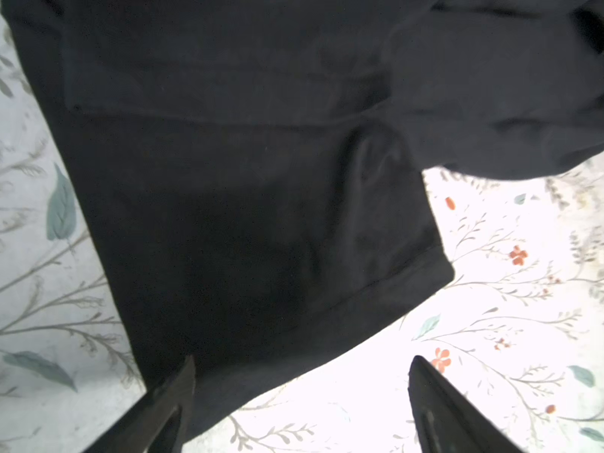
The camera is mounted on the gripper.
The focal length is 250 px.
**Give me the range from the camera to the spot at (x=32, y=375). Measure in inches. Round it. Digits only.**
5

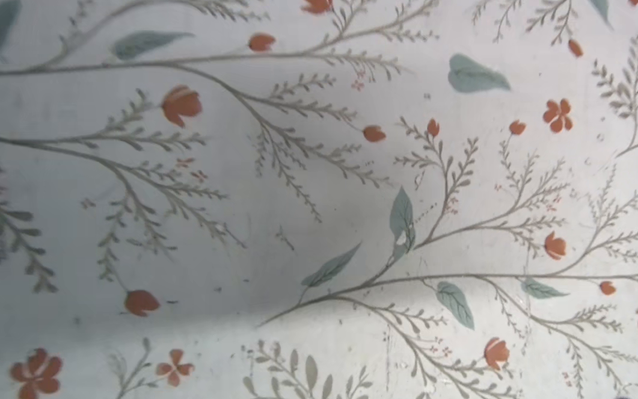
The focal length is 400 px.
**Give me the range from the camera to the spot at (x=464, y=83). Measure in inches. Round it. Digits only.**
7

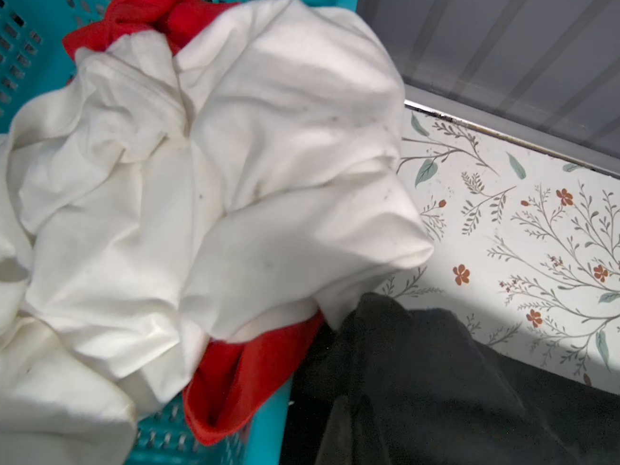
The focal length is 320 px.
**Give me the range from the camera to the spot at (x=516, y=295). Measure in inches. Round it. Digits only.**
10

